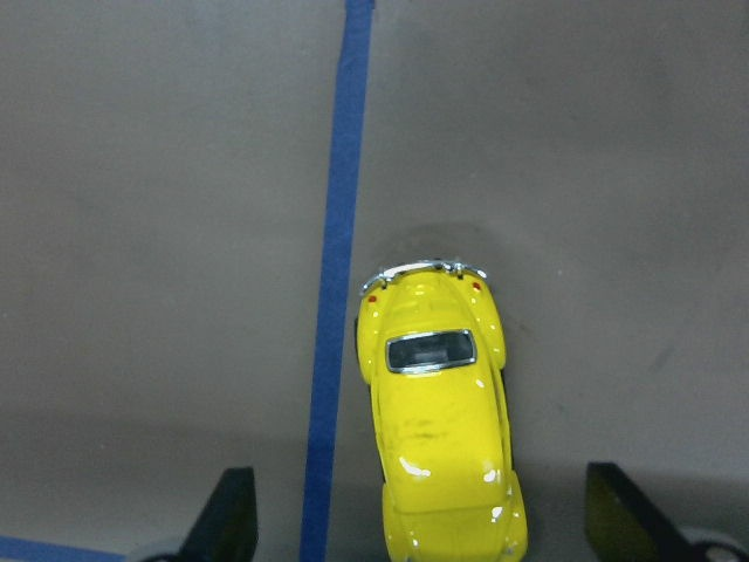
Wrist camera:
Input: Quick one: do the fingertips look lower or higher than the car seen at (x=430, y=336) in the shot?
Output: Lower
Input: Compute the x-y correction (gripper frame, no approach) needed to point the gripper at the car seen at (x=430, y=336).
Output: 0.004 m right, 0.042 m up
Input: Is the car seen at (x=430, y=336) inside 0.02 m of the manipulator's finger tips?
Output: Nope
